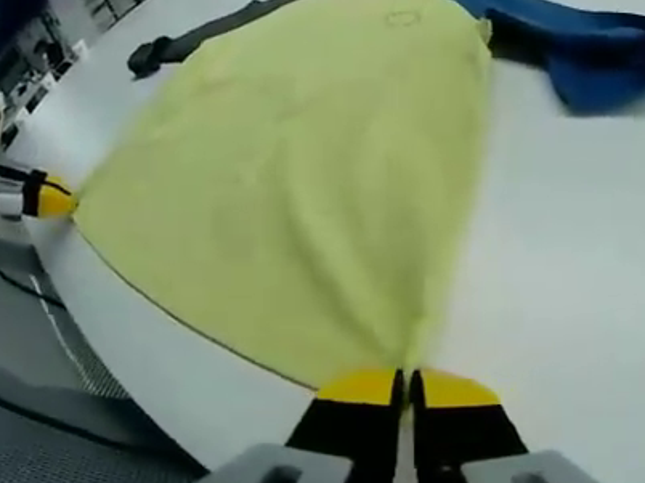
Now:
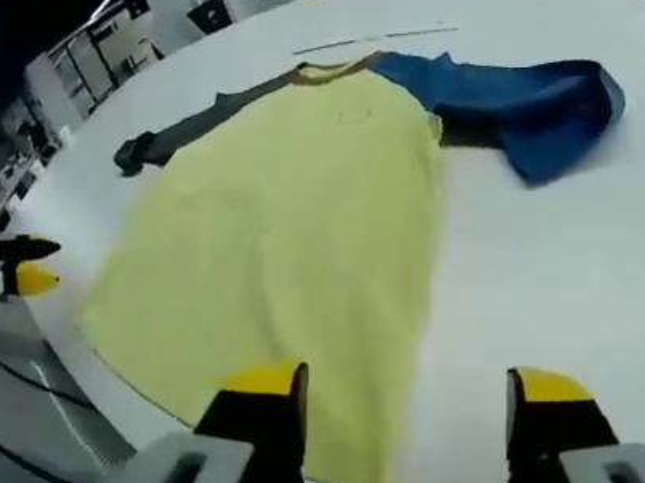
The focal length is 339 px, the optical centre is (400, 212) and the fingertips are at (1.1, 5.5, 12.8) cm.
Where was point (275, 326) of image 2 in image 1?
[299, 223]
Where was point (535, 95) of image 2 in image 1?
[592, 33]
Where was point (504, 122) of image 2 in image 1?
[555, 49]
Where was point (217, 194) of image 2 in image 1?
[243, 85]
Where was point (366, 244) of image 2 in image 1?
[404, 144]
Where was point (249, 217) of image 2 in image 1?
[277, 108]
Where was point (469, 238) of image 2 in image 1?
[512, 153]
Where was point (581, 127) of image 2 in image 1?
[632, 77]
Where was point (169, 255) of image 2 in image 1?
[176, 149]
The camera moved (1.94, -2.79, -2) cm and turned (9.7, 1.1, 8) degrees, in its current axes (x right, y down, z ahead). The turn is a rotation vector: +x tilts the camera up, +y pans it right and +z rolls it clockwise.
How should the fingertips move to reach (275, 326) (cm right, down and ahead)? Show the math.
In image 1: (299, 223)
Lens distortion: too large to triangulate
Estimated depth ≈ 18.3 cm
Right of the camera ≈ -7.4 cm
Down from the camera ≈ 6.8 cm
Offset = (right, down, depth) - fingertips = (-7.4, 6.8, 18.3) - (1.1, 5.5, 12.8) = (-8.5, 1.3, 5.5) cm
Between the fingers? no
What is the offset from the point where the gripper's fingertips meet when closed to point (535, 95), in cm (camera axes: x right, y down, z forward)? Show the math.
In image 1: (592, 33)
Lens distortion: too large to triangulate
Estimated depth ≈ 25.0 cm
Right of the camera ≈ 11.0 cm
Down from the camera ≈ -9.6 cm
Offset = (right, down, depth) - fingertips = (11.0, -9.6, 25.0) - (1.1, 5.5, 12.8) = (9.9, -15.1, 12.2) cm
Between the fingers? no
